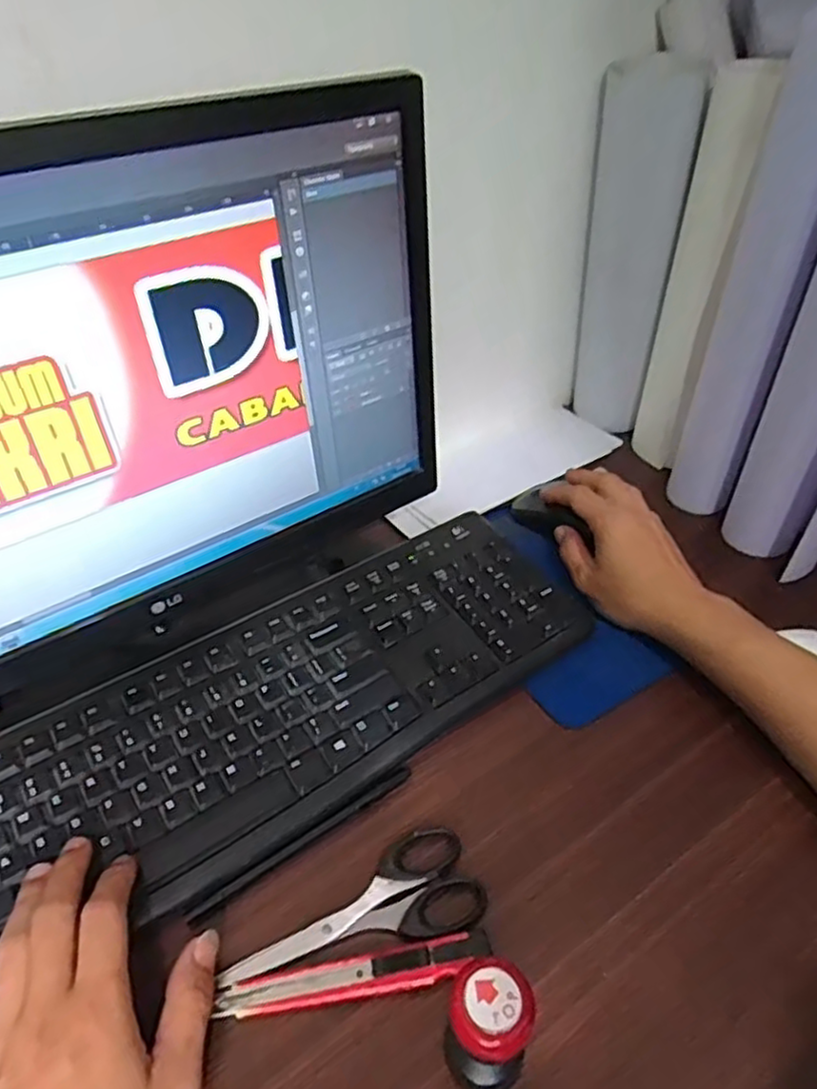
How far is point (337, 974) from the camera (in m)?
0.347
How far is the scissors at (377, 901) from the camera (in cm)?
37.6
